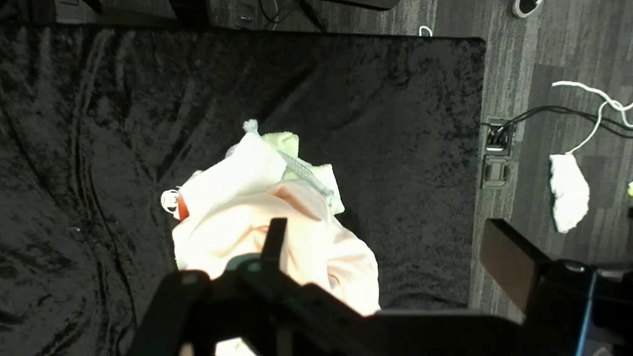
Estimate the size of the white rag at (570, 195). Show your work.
Physical size ≈ 36.7 cm
Endpoints: (566, 153), (573, 227)
Size in the image = √((573 - 566)² + (227 - 153)²) = 74 px
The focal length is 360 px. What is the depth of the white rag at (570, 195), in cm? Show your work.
Distance from the camera = focal length × physical size / size in the image = 360 × 36.7 / 74 = 178.5 cm
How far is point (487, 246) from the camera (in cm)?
15.6
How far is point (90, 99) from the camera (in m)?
0.438
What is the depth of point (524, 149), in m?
1.667
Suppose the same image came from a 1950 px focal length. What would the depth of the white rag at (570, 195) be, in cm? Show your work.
Distance from the camera = focal length × physical size / size in the image = 1950 × 36.7 / 74 = 967.1 cm
